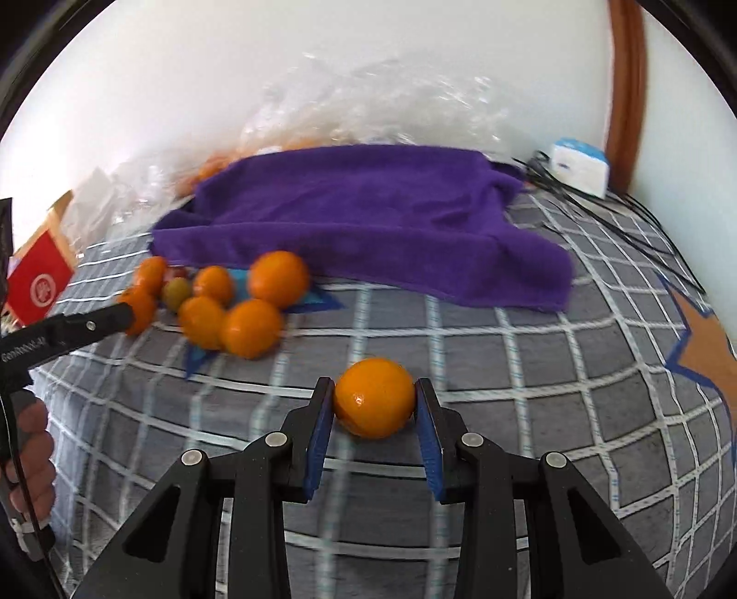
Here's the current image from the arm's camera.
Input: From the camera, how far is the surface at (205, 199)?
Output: 27.2 centimetres
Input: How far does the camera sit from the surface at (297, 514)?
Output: 9.4 centimetres
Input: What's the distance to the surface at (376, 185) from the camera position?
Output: 27.9 centimetres
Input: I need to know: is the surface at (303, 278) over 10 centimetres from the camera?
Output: yes
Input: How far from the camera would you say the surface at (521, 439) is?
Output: 11.0 centimetres
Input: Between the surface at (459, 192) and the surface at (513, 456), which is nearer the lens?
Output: the surface at (513, 456)
